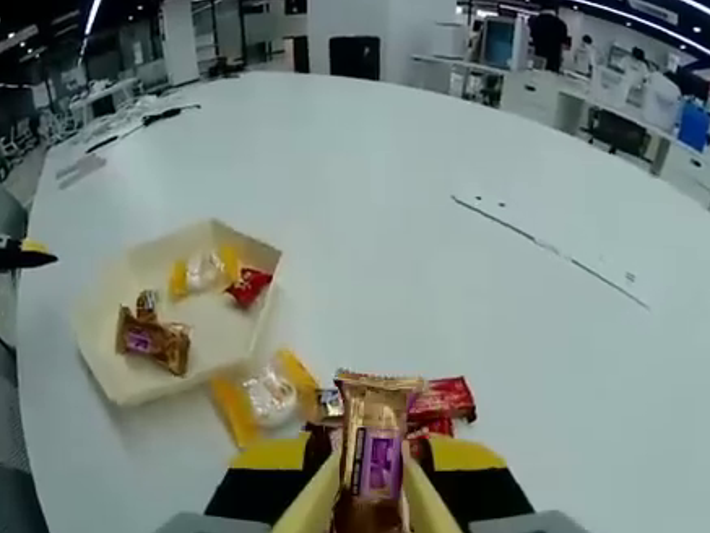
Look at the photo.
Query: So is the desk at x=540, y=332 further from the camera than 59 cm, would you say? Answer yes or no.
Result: No.
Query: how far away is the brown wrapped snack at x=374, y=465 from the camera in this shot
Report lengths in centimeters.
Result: 9.7 cm.
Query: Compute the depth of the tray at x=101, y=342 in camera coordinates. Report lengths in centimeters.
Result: 25.7 cm.
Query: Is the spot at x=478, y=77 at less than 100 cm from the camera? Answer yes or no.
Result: No.
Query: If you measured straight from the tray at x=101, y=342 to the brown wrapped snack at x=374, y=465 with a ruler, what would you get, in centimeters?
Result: 29.7 cm.
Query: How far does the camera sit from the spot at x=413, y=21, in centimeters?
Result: 239.5 cm.
